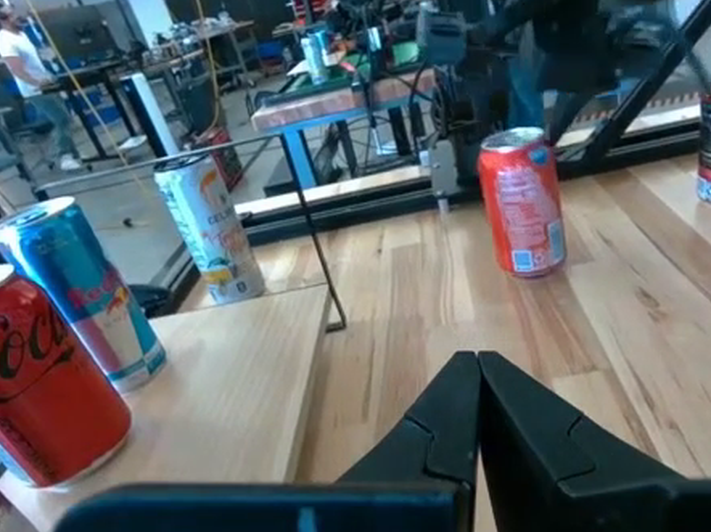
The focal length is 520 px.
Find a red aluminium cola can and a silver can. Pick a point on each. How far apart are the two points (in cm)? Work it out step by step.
Red aluminium cola can: pixel (0, 354), depth ≈ 26.4 cm
Silver can: pixel (193, 190), depth ≈ 49.6 cm
Offset across the image ≈ 12.7 cm
Depth offset = 49.6 − 26.4 = 23.2 cm
Straight-line distance = √(offset across the image² + depth offset²) = √(12.7² + 23.2²) = 26.4 cm
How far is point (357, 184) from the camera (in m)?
0.790
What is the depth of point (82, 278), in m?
0.342
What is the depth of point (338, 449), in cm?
35.1
